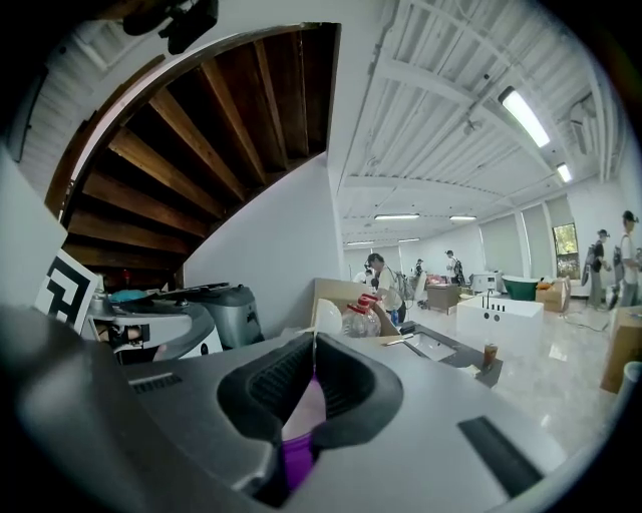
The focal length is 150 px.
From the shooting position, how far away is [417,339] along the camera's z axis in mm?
978

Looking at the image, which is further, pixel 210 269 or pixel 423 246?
pixel 423 246

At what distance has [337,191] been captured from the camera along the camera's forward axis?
87.48 inches

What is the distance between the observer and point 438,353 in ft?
2.383

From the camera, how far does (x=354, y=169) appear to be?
1.979 meters

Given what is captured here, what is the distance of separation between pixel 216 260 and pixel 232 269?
0.206 meters

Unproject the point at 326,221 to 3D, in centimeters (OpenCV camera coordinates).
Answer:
(9.7, -39.5, 152.9)

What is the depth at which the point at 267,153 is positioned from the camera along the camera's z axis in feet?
3.729

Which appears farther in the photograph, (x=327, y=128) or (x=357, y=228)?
(x=357, y=228)

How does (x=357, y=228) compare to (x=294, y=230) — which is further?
(x=357, y=228)

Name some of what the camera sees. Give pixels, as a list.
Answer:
- beams (193, 132)

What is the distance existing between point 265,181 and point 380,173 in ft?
5.811

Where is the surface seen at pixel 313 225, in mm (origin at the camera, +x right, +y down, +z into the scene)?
(-36, -348, 1508)

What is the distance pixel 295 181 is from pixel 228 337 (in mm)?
1523

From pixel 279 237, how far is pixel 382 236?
13.180ft

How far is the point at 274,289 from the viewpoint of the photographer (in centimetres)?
142.5

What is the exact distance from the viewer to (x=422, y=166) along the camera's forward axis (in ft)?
5.982

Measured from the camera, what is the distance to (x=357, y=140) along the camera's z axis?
1.185 m
